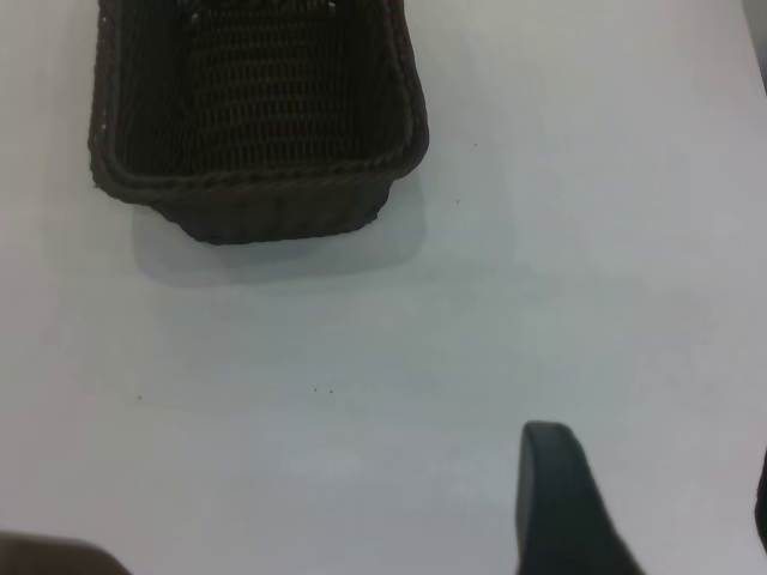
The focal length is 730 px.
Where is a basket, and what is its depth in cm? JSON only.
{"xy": [261, 120], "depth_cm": 54.6}
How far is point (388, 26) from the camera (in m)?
0.459
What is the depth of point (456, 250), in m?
0.516
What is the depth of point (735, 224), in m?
0.537
